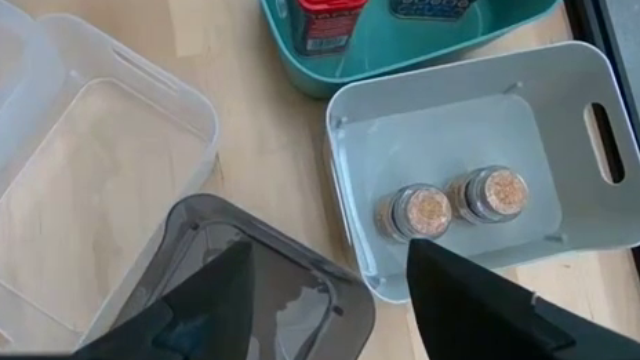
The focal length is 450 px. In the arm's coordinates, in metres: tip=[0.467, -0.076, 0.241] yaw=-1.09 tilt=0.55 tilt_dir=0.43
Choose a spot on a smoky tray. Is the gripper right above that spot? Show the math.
Smoky tray: at (304, 297)
Spot straight below the gripper: (291, 268)
Error right in the picture: about 0.010 m
Error up in the picture: about -0.021 m
Picture right, in the arm's axes = (cos(yaw), sin(yaw)) = (cos(-1.09), sin(-1.09)) = (0.462, -0.887)
Picture up, in the arm's axes = (-sin(yaw), cos(yaw)) = (0.887, 0.462)
Move = error right * picture right + error up * picture up = 0.010 * (0.462, -0.887) + (-0.021) * (0.887, 0.462) = (-0.014, -0.019) m
New position = tip + move = (0.467, -0.076) + (-0.014, -0.019) = (0.453, -0.095) m
Distance to move = sqrt((-0.014)^2 + (-0.019)^2) = 0.024 m
Lined up (within 0.02 m)? 0.024 >= 0.02, so no
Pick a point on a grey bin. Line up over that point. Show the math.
Grey bin: at (578, 88)
Spot straight below the gripper: (291, 268)
Error right in the picture: about 0.204 m
Error up in the picture: about 0.125 m
Picture right, in the arm's axes = (cos(yaw), sin(yaw)) = (cos(-1.09), sin(-1.09)) = (0.462, -0.887)
Picture up, in the arm's axes = (-sin(yaw), cos(yaw)) = (0.887, 0.462)
Move = error right * picture right + error up * picture up = 0.204 * (0.462, -0.887) + 0.125 * (0.887, 0.462) = (0.205, -0.123) m
New position = tip + move = (0.467, -0.076) + (0.205, -0.123) = (0.672, -0.199) m
Distance to move = sqrt(0.205^2 + (-0.123)^2) = 0.239 m
Lined up before moving (within 0.02 m)? 0.239 >= 0.02, so no
